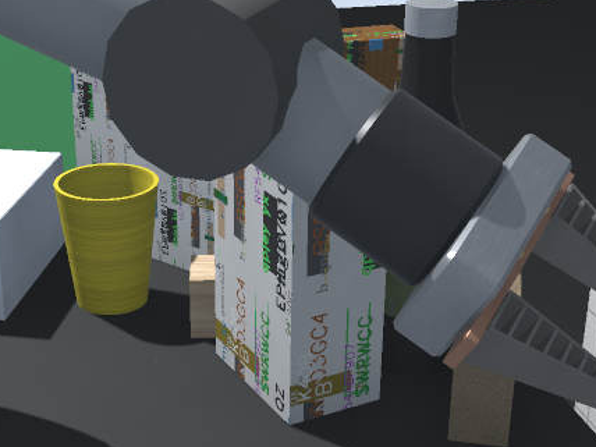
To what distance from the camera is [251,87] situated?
1.661 feet

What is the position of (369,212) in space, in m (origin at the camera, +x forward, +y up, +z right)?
(0.522, 0.005, 0.031)

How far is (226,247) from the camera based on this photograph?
0.73 metres

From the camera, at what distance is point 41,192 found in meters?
0.88

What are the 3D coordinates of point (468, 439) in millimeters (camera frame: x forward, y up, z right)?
(689, -124, 98)

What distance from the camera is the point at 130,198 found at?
0.79 metres

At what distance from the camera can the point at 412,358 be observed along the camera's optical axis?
0.75m

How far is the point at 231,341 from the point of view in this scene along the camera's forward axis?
754mm

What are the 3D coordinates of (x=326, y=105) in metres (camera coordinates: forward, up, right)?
(0.523, 0.052, 0.012)

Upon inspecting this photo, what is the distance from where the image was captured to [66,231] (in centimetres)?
81.1

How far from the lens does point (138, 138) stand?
53.5 centimetres

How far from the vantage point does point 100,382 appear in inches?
29.29
